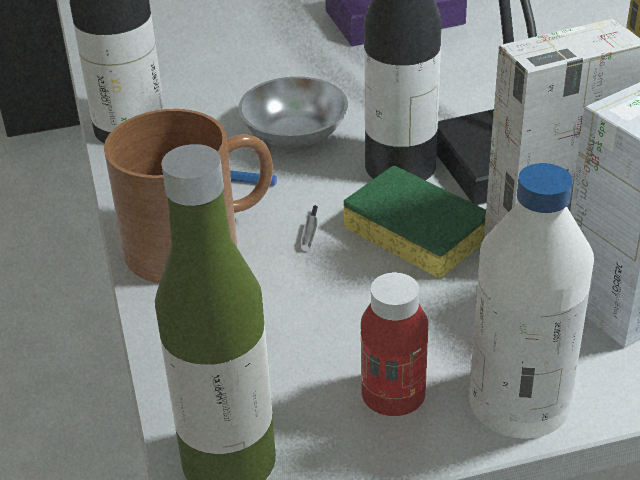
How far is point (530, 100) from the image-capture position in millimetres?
749

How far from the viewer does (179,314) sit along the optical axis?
0.609 meters

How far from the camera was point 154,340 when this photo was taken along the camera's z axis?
2.642ft

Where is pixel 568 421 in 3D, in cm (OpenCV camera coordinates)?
(16.1, 11.8, 73.5)

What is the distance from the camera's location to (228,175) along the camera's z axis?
0.835 meters

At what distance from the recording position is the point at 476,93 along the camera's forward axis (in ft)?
3.433

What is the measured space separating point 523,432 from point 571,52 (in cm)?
25.2

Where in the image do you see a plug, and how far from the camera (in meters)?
(309, 230), 0.882 meters

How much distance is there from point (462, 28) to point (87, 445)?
0.861m

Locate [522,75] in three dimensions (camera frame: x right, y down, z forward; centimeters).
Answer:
(13.3, -10.8, 74.2)

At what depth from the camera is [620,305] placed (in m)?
0.770

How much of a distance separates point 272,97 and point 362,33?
0.481 ft

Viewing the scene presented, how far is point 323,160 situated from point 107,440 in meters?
0.827

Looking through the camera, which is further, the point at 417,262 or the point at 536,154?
the point at 417,262

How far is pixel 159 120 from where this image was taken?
86.0cm

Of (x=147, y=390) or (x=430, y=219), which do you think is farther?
(x=430, y=219)

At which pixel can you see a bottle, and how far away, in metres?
(212,330), 0.609 metres

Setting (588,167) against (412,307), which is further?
(588,167)

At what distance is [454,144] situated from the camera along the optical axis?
3.071ft
